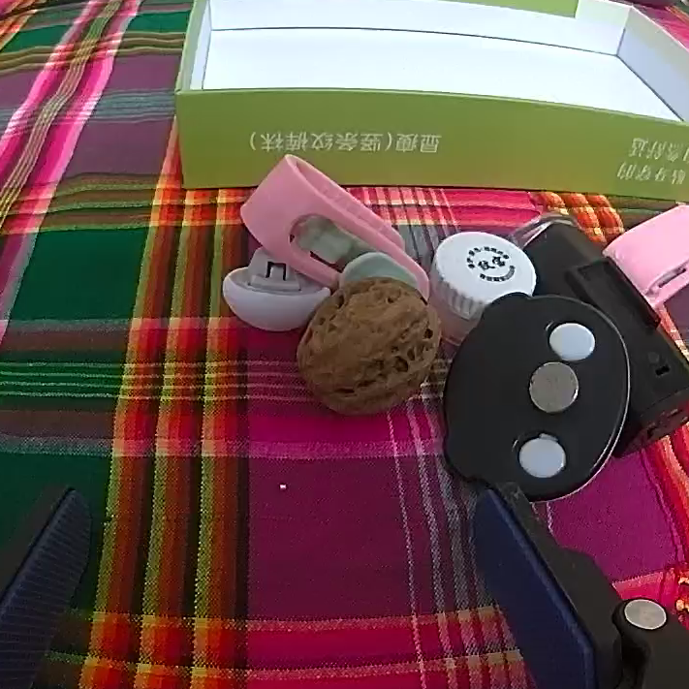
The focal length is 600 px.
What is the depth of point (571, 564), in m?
0.080
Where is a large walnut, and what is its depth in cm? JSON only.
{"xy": [369, 344], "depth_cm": 11.9}
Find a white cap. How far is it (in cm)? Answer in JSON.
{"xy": [482, 278], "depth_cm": 13.9}
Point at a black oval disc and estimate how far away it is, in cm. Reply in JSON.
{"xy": [540, 399], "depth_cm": 11.2}
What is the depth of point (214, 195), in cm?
18.5
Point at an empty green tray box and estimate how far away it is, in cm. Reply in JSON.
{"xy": [458, 137], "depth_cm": 17.3}
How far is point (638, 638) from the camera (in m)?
0.062
